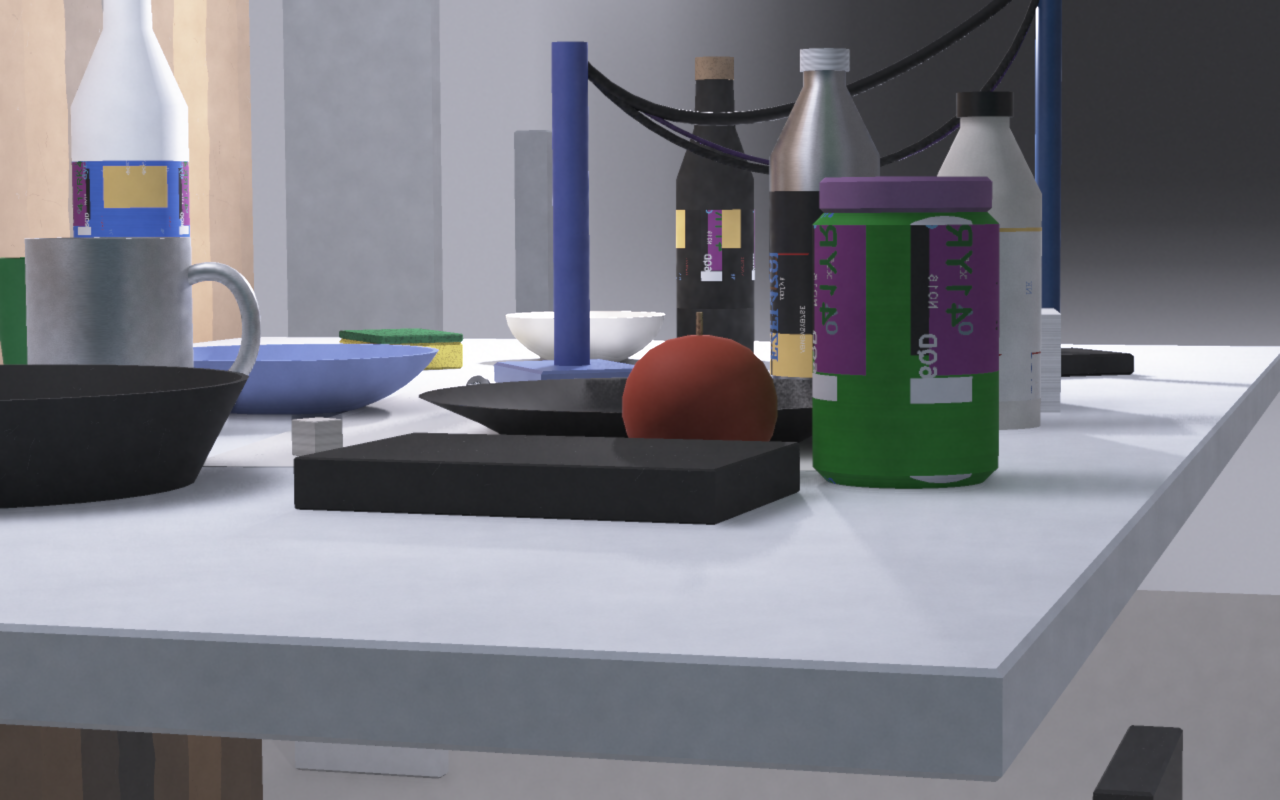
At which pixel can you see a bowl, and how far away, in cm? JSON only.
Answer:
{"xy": [318, 377], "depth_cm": 144.7}

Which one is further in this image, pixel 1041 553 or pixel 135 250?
pixel 135 250

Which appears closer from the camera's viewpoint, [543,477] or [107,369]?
[543,477]

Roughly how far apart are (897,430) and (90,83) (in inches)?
31.57

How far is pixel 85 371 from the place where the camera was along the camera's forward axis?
1229 mm

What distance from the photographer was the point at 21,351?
59.33 inches

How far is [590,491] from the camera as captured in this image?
38.56 inches

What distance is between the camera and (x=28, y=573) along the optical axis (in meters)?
0.85

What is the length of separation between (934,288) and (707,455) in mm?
128

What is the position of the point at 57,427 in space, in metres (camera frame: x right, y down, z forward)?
(-0.231, 0.011, 1.022)

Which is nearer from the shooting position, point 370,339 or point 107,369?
point 107,369

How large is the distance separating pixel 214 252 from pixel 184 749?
0.44m

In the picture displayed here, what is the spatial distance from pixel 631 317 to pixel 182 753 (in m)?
0.64

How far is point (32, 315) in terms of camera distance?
1.33 metres

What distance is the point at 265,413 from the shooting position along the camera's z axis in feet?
4.86

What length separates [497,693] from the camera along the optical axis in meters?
0.70

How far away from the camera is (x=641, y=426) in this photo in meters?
1.11

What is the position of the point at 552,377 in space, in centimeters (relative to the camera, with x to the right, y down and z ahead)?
(-5.5, -1.4, 162.6)
